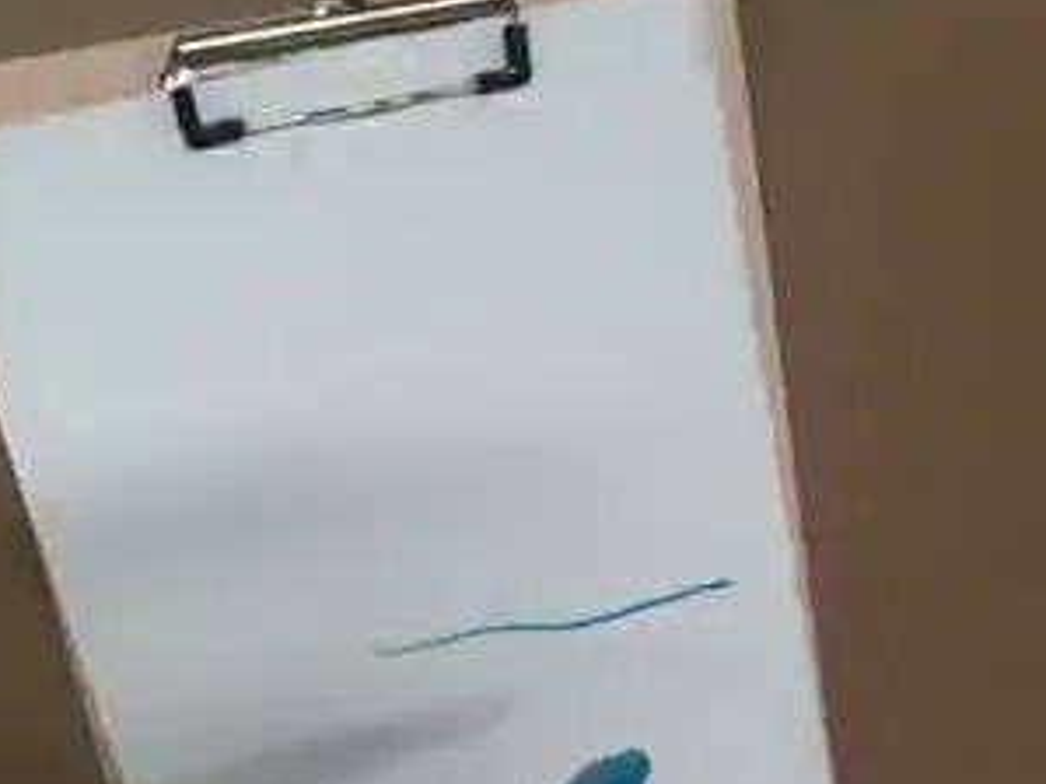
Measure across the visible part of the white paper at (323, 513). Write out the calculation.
True size ~ 22.1 cm
Edges: (44, 554), (789, 446)
Apparent size = sqrt((789 - 44)**2 + (554 - 446)**2) = 753 px
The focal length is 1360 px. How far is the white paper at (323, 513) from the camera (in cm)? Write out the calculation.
Depth = focal length * true size / apparent size = 1360 * 22.1 / 753 = 39.9 cm
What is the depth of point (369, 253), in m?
0.370
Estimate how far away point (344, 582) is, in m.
0.391
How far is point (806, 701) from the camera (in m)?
0.438
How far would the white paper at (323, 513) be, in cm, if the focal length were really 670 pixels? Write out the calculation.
Depth = focal length * true size / apparent size = 670 * 22.1 / 753 = 19.7 cm
